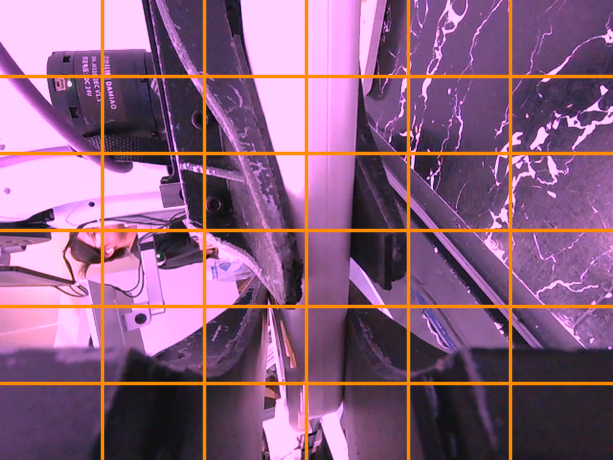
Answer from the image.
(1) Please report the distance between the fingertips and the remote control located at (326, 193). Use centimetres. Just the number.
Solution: 7.2
